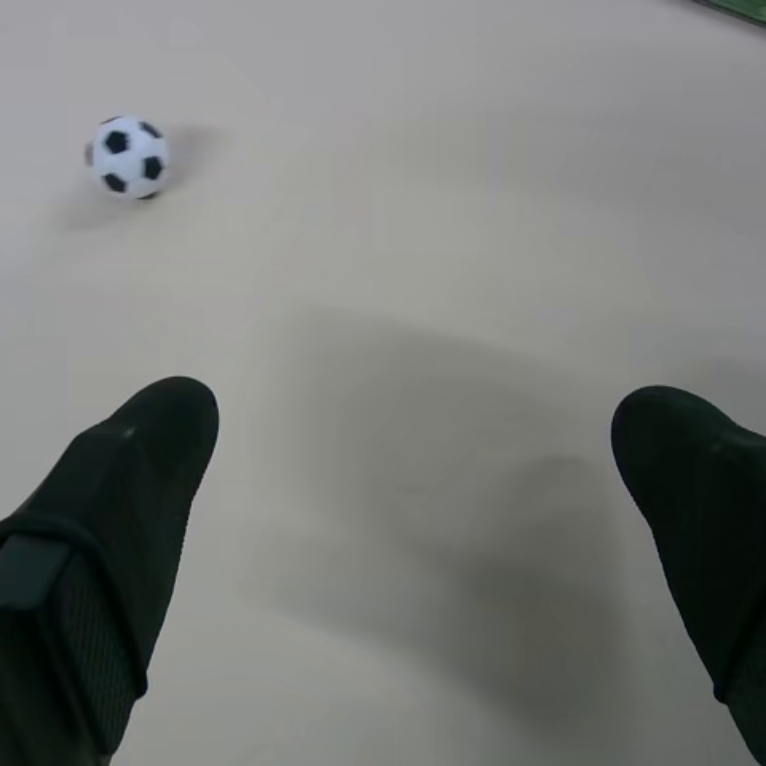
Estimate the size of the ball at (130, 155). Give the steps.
True size ≈ 2.6 cm
Opposite edges: (130, 115), (130, 198)
Apparent size = 198 - 115 = 83 px
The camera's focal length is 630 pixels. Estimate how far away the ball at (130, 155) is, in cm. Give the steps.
Depth = focal length × true size / apparent size = 630 × 2.6 / 83 = 19.7 cm
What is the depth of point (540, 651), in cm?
10.0
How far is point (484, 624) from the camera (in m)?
0.107
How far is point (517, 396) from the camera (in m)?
0.128
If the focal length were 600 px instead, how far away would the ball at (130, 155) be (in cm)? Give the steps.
Depth = focal length × true size / apparent size = 600 × 2.6 / 83 = 18.8 cm
